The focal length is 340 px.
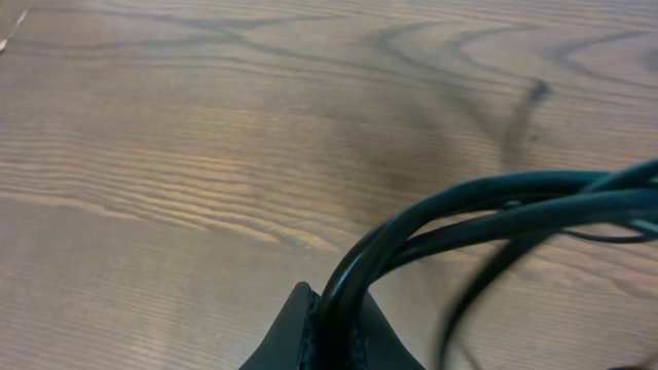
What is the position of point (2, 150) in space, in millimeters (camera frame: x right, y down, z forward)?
(-402, -42, 404)

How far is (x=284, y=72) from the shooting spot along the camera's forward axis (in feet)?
1.296

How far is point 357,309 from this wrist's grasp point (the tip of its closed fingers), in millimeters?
19

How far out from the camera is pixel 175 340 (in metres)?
0.309

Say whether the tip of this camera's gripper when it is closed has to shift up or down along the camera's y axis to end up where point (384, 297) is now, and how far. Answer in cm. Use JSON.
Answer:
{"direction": "down", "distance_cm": 6.8}

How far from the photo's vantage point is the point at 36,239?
35.9 centimetres

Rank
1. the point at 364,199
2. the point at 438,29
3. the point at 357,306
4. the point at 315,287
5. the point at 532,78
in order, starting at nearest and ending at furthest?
the point at 357,306 < the point at 315,287 < the point at 364,199 < the point at 532,78 < the point at 438,29

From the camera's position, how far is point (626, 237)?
293 millimetres

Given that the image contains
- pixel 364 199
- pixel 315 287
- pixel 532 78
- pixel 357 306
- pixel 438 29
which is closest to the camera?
pixel 357 306

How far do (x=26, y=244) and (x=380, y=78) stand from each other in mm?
430

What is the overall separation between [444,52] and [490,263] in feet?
0.775

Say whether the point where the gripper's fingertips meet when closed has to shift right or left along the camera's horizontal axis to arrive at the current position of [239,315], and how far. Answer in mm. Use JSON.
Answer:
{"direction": "left", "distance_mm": 85}

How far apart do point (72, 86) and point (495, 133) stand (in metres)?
0.514

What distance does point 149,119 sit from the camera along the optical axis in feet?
1.295

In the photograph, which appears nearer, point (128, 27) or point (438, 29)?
point (438, 29)

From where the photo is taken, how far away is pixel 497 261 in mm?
300

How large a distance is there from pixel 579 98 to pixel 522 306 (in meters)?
0.224

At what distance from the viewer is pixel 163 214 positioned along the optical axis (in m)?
0.352

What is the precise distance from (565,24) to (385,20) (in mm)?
204

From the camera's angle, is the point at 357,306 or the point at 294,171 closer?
the point at 357,306

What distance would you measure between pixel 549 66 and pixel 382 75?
18.0 centimetres

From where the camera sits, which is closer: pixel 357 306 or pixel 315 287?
pixel 357 306

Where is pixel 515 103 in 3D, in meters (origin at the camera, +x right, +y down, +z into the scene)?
(0.194, -0.086, 0.349)

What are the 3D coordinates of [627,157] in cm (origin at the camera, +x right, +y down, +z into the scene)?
(28.5, -2.7, 31.7)

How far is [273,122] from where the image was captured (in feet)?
1.227

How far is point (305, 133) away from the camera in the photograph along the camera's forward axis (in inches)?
14.37

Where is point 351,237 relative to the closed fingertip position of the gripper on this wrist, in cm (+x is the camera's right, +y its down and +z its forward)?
(2.0, 1.7, 22.7)
